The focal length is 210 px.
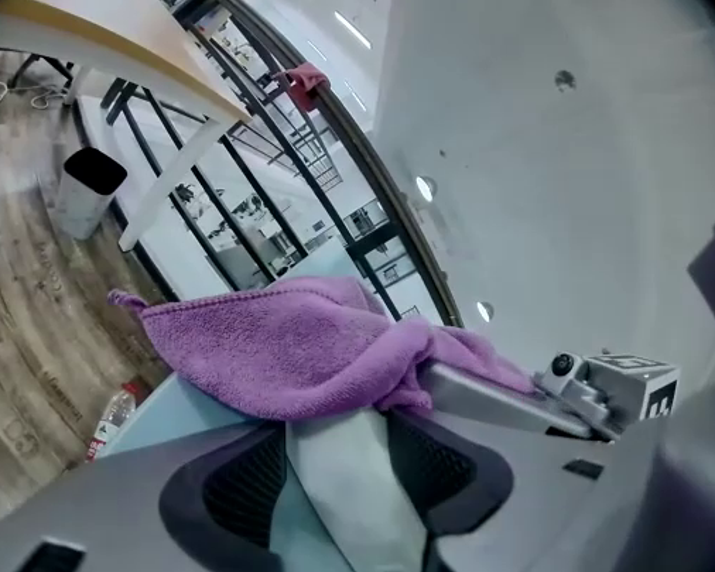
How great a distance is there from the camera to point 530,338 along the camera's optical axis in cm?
399.6

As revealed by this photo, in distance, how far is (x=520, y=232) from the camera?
323.4cm

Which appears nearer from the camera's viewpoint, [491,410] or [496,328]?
[491,410]

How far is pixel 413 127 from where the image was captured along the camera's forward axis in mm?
3891

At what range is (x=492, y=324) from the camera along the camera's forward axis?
17.775ft

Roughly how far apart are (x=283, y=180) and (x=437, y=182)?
3.433 metres

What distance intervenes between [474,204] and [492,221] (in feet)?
1.754

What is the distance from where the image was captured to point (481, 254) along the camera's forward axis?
471.8 centimetres

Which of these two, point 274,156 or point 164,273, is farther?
point 274,156

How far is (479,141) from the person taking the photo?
2.935 metres

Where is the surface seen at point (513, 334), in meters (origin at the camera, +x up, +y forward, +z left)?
(-1.115, 4.612, -3.873)

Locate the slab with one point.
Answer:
(344, 510)

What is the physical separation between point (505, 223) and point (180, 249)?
453.8 cm

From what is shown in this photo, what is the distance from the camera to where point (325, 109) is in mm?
628

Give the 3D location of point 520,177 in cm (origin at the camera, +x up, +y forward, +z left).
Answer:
(165.8, 265.2, -243.4)

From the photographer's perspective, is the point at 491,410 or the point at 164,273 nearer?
the point at 491,410

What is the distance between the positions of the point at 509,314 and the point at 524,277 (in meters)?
1.325

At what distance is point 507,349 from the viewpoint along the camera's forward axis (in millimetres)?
4920

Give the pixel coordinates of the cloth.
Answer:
(288, 346)
